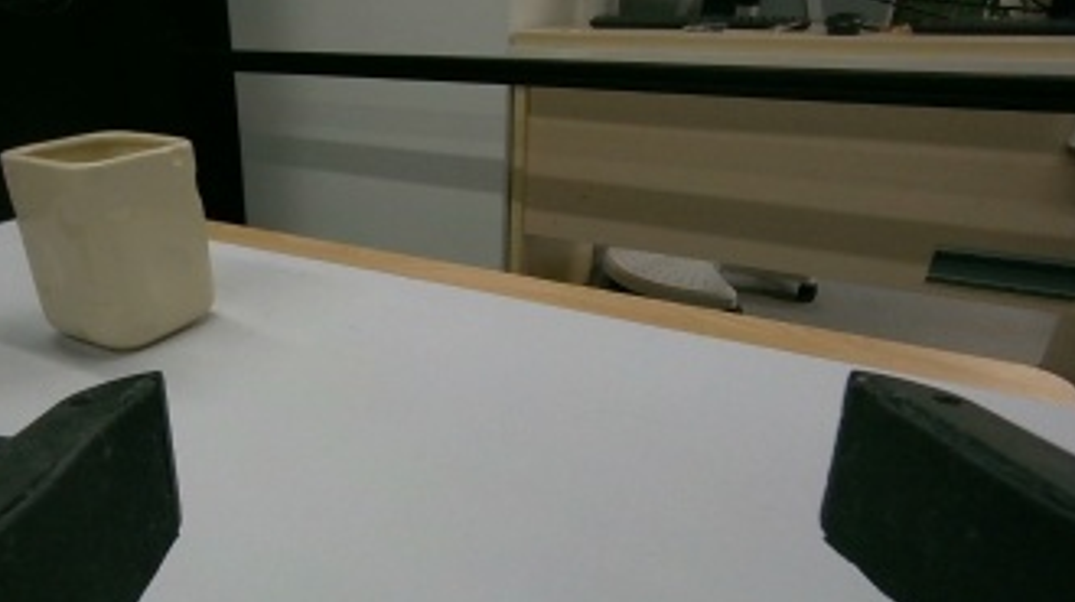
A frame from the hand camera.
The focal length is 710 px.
Question: width of the cup? In centimetres, please. No need to be exact.
Answer: 10 cm.

Question: Can you tell how far the cup is from the camera? In centimetres, please. No need to be exact.
Answer: 35 cm.

